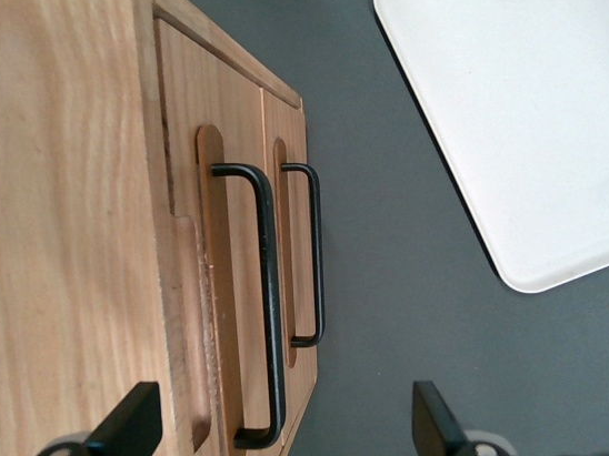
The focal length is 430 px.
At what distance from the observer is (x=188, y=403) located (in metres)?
0.21

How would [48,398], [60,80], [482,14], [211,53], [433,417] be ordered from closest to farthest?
[433,417] → [60,80] → [48,398] → [211,53] → [482,14]

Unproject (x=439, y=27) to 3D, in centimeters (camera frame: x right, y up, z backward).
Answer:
(14.2, 21.1, -45.3)

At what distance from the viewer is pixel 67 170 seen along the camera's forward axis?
0.616 feet

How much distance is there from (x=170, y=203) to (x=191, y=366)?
8.2cm

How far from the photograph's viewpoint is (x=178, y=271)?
20.1cm

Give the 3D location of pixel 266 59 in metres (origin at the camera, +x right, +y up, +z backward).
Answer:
(-0.044, 0.193, -0.497)

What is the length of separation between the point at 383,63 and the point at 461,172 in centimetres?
14.6

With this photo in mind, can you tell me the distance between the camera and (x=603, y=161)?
436mm

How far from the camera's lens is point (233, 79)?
11.03 inches

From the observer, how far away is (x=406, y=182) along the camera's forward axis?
19.00 inches

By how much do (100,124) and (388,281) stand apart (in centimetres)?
38.5

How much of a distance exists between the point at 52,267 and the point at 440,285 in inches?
15.88

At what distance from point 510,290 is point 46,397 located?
1.465 feet

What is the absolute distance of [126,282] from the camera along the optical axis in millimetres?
188

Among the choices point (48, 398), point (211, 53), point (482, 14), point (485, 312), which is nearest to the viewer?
point (48, 398)

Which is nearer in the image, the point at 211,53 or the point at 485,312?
the point at 211,53

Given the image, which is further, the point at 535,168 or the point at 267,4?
the point at 267,4

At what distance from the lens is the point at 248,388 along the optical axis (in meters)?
0.28

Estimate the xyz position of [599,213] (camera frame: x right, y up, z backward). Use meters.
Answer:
(0.309, 0.015, -0.443)

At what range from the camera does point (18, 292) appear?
0.665ft

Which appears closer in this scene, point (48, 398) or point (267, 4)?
point (48, 398)

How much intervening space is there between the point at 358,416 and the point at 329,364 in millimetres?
77
